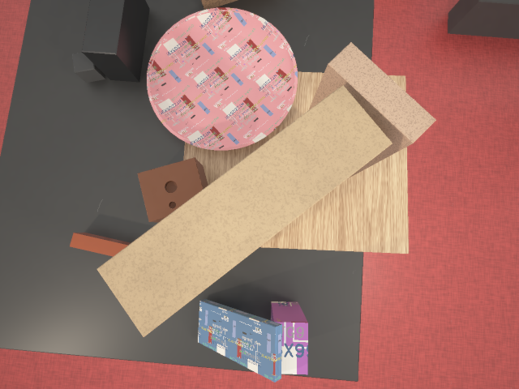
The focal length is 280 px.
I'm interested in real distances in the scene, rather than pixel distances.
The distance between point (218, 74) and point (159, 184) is 0.195 m.
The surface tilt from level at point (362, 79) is 0 degrees.
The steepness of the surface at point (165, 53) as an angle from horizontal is 22 degrees.
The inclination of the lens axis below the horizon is 84 degrees.
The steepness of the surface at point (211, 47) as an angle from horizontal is 0 degrees.
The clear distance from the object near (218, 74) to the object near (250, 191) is 0.045 m.
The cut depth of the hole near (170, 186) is 0.006 m.
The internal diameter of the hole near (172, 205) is 0.009 m.
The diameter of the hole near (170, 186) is 0.016 m.
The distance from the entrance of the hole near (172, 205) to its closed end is 0.005 m.
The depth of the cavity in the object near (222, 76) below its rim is 0.013 m.
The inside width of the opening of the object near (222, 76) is 0.216 m.
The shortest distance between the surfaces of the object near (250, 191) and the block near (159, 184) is 0.009 m.
